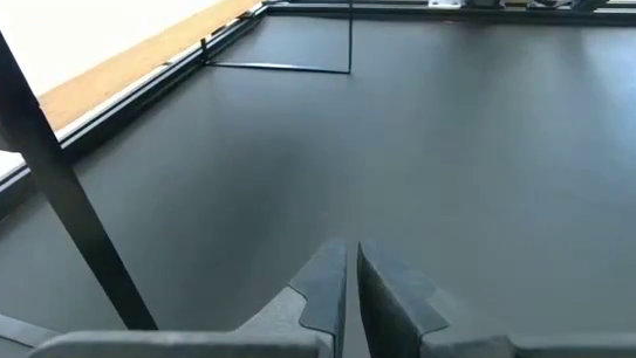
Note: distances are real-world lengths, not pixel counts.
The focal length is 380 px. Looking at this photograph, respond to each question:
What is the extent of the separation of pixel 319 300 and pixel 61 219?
0.305 feet

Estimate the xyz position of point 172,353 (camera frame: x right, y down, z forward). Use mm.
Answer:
(-14, 16, 34)

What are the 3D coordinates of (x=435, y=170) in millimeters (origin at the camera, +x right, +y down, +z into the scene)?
(95, -7, 309)

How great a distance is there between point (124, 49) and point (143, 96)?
0.320 meters

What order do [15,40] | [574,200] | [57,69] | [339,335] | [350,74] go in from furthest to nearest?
[350,74]
[574,200]
[15,40]
[57,69]
[339,335]

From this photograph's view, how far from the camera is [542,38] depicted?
54.1 cm

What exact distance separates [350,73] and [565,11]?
36.9 centimetres

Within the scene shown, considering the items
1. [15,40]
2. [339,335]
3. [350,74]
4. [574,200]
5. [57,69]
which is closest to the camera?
[339,335]

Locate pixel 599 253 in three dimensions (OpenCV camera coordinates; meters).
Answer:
(0.175, 0.046, 0.234)

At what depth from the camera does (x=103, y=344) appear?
34 millimetres

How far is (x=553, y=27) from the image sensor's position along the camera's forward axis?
1.885 ft

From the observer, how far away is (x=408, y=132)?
0.357 metres

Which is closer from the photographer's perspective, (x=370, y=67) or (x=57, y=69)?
(x=57, y=69)

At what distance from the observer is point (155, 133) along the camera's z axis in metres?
0.377

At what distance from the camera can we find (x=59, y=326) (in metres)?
0.208

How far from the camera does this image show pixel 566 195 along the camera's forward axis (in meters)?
0.277

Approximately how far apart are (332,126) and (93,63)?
0.865 ft

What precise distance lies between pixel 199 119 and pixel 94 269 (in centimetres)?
28.6

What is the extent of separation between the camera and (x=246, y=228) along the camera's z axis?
265mm

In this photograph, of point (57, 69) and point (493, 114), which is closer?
point (57, 69)

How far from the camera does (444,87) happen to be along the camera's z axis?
43.0cm

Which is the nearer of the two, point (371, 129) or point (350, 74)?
point (371, 129)

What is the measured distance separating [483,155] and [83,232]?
11.77 inches
